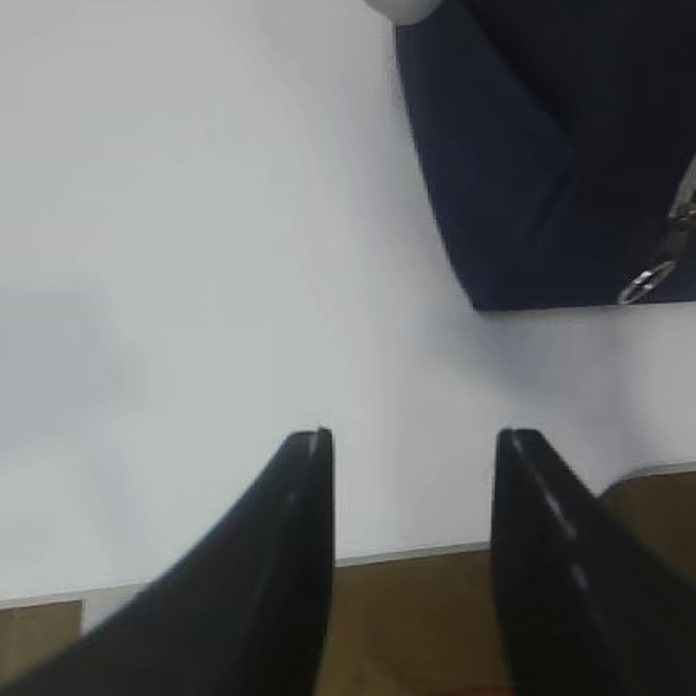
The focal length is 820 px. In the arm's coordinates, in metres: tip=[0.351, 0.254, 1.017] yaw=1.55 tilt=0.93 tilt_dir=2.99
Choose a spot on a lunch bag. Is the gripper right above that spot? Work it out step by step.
Lunch bag: pixel (634, 83)
Going straight down, the gripper lands at: (295, 675)
Gap right in the image ≈ 0.096 m
Gap up in the image ≈ 0.179 m
Image right, in the arm's axes = (cos(yaw), sin(yaw)) = (cos(1.55), sin(1.55)) = (0.021, 1.000)
Image up, in the arm's axes = (-sin(yaw), cos(yaw)) = (-1.000, 0.021)
Move = gap right · image right + gap up · image up = 0.096 · (0.021, 1.000) + 0.179 · (-1.000, 0.021) = (-0.177, 0.100) m
Target = tip + move = (0.351, 0.254) + (-0.177, 0.100) = (0.174, 0.354) m
Distance to move = √((-0.177)² + 0.100²) = 0.203 m
Lined up (within 0.02 m)? 0.203 ≥ 0.02, so no
